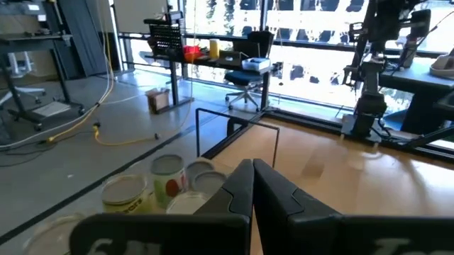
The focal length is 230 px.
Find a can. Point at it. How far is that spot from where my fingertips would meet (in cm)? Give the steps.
Where the fingertips would meet: at (250, 170), depth ≈ 11.0 cm
Can: at (125, 195), depth ≈ 33.2 cm
Forward = object depth - fingertip depth = 33.2 - 11.0 = 22.2 cm
Right of the fingertips ≈ -16.1 cm
Down from the fingertips ≈ 7.6 cm
Straight-line distance = sqrt(forward^2 + right^2 + down^2) = sqrt(22.2^2 + (-16.1)^2 + 7.6^2) = 28.5 cm
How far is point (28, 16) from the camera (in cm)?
226.6
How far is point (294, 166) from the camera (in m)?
0.660
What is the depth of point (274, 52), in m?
3.458
